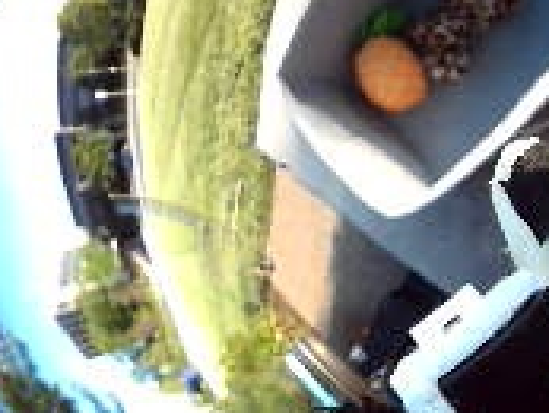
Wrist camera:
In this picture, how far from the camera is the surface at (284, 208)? I'd say 1.703m.
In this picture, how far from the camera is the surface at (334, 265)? I'd say 1.420m.
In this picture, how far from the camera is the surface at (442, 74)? I'd say 0.192m.
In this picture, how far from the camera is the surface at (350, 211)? I'd say 0.469m.
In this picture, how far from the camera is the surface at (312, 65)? I'd say 0.285m.
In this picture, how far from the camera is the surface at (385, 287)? I'd say 1.142m.
